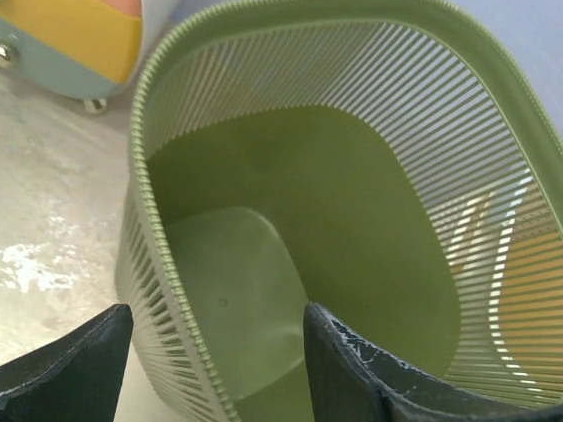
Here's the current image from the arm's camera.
gripper has to go left to reach the ribbed olive-green bin at (357, 184)?
Nope.
how far do the fingers have to go forward to get to the ribbed olive-green bin at (357, 184)
(in centimetres) Just the number.
20.2
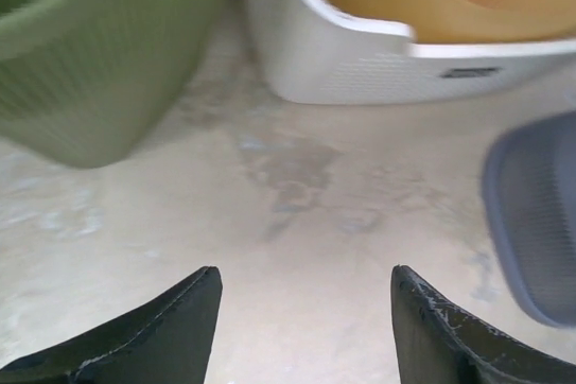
gripper has to go left to reach the ribbed olive-green bin at (41, 34)?
Yep.
how far do the fingers have to go forward to get to the ribbed olive-green bin at (41, 34)
(in centimetres) Just the number.
5.7
